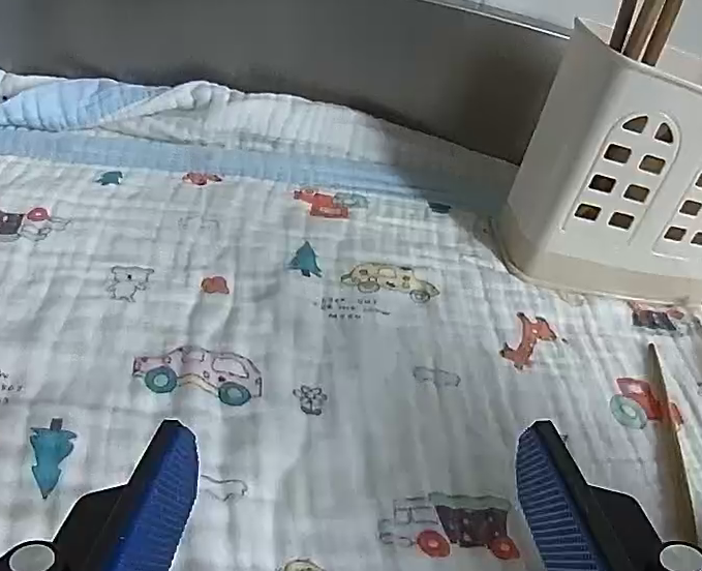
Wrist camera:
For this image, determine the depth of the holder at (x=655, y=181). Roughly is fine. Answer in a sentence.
The camera sees the holder at (x=655, y=181) at a depth of 31 centimeters.
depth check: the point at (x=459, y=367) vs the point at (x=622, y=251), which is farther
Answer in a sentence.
Checking the point at (x=459, y=367) against the point at (x=622, y=251), the farther from the camera turns out to be the point at (x=622, y=251).
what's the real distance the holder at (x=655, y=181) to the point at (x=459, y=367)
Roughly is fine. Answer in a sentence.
The point at (x=459, y=367) lies at a distance from the holder at (x=655, y=181) of about 15 centimeters.
